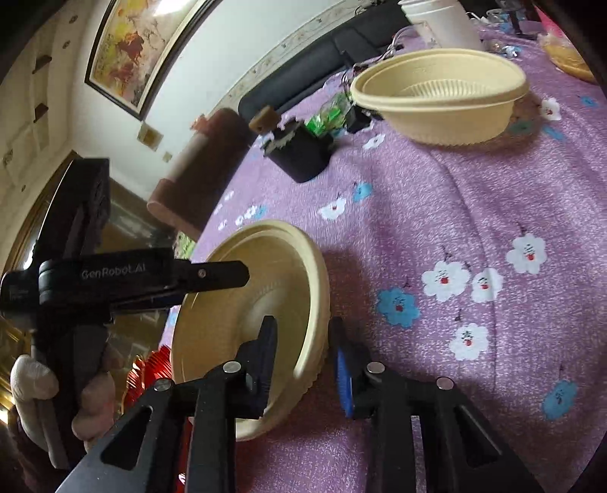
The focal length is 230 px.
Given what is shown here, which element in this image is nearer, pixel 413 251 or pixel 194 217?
pixel 413 251

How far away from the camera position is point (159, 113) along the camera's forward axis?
59.70 inches

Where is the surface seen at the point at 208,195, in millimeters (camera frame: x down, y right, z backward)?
(-392, -546, -1276)

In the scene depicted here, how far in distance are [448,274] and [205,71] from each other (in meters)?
1.93

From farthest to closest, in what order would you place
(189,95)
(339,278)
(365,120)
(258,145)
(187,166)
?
(189,95) → (187,166) → (258,145) → (365,120) → (339,278)

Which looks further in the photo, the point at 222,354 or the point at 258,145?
the point at 258,145

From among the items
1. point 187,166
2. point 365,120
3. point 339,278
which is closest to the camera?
point 339,278

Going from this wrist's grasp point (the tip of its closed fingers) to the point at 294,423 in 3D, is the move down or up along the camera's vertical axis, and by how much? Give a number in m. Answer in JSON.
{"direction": "down", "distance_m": 0.071}

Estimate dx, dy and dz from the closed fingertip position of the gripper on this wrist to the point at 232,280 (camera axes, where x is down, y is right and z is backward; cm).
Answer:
(-2.4, -4.6, -2.2)

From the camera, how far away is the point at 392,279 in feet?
0.43

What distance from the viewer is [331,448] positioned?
0.335ft

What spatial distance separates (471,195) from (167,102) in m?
2.25

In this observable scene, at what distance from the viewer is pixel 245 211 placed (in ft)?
1.12

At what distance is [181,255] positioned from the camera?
192.5cm

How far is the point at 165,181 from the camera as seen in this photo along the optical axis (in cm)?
109.2

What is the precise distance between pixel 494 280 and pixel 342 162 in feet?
0.62

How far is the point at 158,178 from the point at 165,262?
9.796 ft

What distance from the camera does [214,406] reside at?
2.25 inches

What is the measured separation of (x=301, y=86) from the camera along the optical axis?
1045 mm

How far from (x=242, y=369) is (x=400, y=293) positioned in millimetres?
94

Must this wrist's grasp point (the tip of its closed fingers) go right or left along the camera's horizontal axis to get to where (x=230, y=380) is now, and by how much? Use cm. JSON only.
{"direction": "left", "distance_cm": 2.5}

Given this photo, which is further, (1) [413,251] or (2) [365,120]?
(2) [365,120]

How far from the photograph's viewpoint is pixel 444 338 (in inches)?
3.79

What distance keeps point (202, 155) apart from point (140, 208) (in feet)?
6.90

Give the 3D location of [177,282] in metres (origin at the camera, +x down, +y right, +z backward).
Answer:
(0.011, -0.064, -0.110)

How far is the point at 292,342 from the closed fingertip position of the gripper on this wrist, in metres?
0.03

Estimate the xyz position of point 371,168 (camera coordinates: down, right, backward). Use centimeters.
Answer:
(-8.3, 6.5, -19.1)
